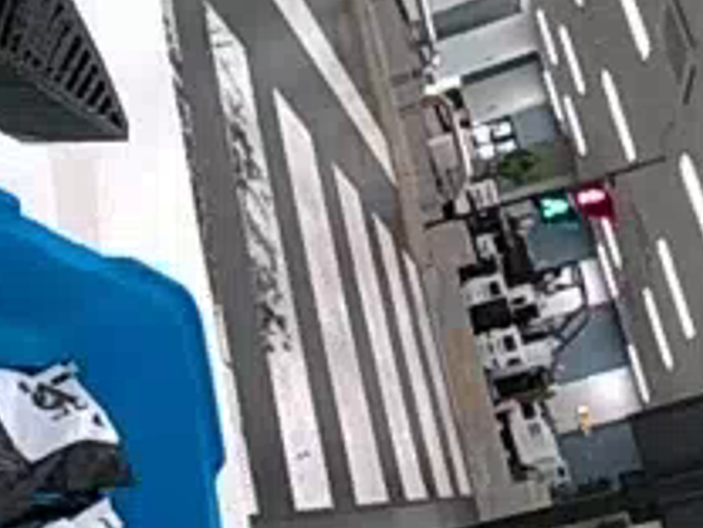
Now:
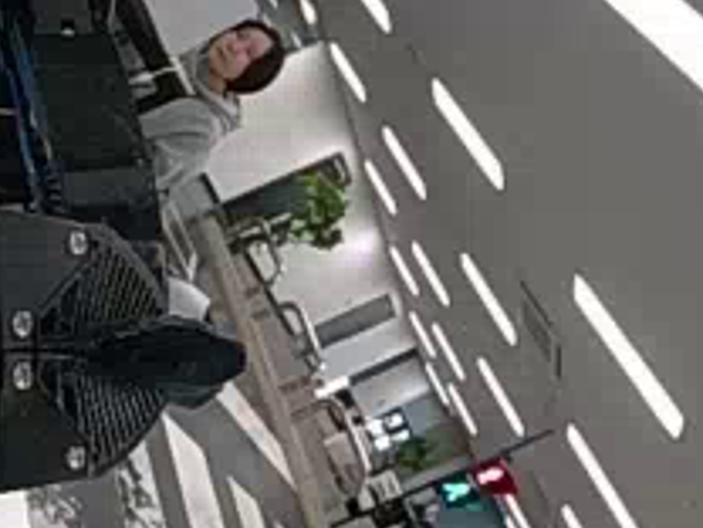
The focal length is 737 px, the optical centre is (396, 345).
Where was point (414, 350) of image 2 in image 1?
[534, 53]
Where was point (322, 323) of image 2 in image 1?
[441, 11]
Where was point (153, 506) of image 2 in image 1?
[263, 179]
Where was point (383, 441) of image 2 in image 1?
[487, 149]
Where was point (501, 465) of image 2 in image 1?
[604, 188]
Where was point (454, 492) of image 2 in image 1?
[551, 209]
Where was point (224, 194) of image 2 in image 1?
out of view
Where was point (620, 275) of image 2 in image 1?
out of view
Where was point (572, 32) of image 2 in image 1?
out of view
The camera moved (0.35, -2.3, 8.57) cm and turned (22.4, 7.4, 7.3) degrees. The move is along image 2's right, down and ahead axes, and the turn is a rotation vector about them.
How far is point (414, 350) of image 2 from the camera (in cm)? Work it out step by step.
Same point in image 1: (534, 53)
Lens distortion: small
Corrected for the turn = (534, 53) rotated by (-22.4, -7.4, -7.3) degrees = (413, 349)
Shift in x = 413 - 414 = -1 px, too small to triangulate
Depth ≈ 805.7 cm
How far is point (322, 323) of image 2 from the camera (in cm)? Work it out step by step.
Same point in image 1: (441, 11)
Lens distortion: small
Corrected for the turn = (441, 11) rotated by (-22.4, -7.4, -7.3) degrees = (323, 322)
Shift in x = 323 - 322 = 1 px, too small to triangulate
Depth ≈ 797.0 cm
